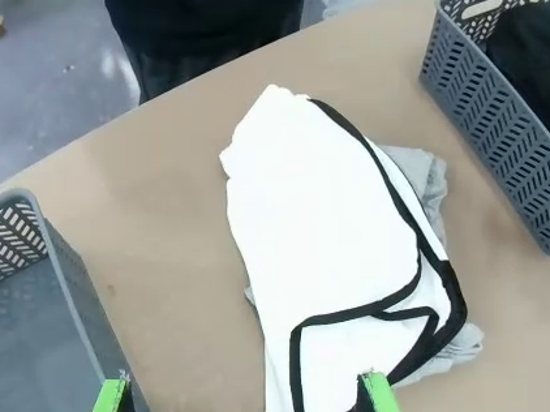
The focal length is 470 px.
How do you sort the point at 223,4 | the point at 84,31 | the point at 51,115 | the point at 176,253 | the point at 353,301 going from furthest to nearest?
the point at 84,31, the point at 51,115, the point at 223,4, the point at 176,253, the point at 353,301

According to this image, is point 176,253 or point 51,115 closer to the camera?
point 176,253

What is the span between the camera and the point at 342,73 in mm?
564

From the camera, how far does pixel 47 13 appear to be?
5.919ft

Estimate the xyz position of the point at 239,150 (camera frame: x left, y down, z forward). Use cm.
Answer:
(3.5, -5.6, 46.9)

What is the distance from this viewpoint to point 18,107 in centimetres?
160.5

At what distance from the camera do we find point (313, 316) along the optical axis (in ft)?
1.326

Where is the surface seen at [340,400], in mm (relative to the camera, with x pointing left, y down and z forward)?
(-60, 169, 384)

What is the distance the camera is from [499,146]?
0.476m

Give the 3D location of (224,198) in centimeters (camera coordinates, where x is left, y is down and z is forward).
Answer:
(5.3, -0.8, 49.4)

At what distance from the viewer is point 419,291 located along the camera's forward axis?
40.5cm

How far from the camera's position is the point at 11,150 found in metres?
1.529

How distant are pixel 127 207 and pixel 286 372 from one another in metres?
0.241

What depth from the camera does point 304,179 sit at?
44.9cm

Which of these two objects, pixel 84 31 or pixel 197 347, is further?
pixel 84 31

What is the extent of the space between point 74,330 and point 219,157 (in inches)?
9.46

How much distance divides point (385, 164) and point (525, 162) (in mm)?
157

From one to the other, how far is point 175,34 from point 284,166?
32.0cm

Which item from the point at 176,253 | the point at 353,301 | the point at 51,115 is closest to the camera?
the point at 353,301

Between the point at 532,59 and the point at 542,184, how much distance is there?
13.3 cm

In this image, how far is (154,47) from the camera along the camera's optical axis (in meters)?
0.672

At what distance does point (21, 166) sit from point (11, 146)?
111mm
